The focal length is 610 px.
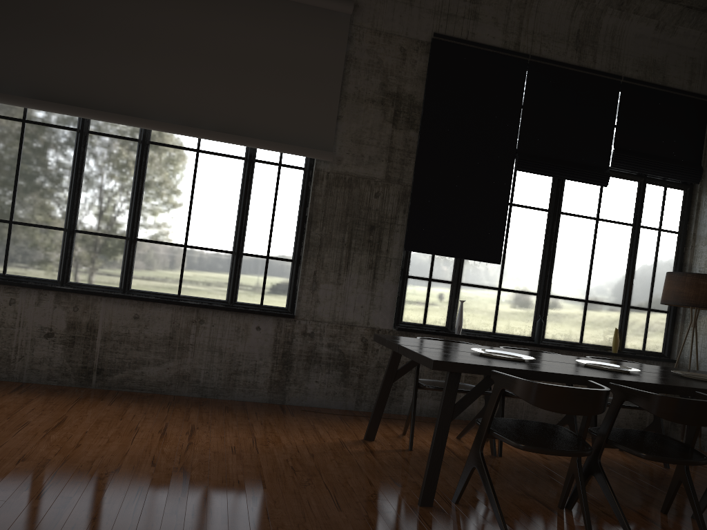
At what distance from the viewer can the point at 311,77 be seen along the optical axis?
6690 mm

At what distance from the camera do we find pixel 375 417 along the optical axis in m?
5.69

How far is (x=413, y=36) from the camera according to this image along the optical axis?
6.96 metres

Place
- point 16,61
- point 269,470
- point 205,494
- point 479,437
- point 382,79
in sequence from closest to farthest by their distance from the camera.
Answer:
point 205,494, point 479,437, point 269,470, point 16,61, point 382,79

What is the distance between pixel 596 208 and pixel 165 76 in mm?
5307

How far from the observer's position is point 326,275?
6840 millimetres

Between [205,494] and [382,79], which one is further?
[382,79]

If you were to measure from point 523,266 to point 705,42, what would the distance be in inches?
147

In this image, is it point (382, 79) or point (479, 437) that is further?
point (382, 79)

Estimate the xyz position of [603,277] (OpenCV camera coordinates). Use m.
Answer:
(3.16, -0.10, 7.72)

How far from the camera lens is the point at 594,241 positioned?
765 centimetres

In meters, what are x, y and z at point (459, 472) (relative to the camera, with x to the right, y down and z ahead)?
(0.88, 1.56, 5.08)

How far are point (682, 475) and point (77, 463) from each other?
430cm

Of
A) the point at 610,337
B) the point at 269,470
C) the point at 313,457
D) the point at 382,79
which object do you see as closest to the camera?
the point at 269,470

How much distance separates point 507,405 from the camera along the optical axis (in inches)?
290

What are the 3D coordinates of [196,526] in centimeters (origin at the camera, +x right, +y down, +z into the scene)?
(-87, 134, 338)

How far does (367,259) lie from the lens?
6937 millimetres

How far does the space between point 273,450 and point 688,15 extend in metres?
7.11

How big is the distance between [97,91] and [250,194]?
1836 mm

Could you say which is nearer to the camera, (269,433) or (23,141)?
(269,433)

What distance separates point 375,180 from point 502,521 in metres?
4.13

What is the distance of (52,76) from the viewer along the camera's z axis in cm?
613

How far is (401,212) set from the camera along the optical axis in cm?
700
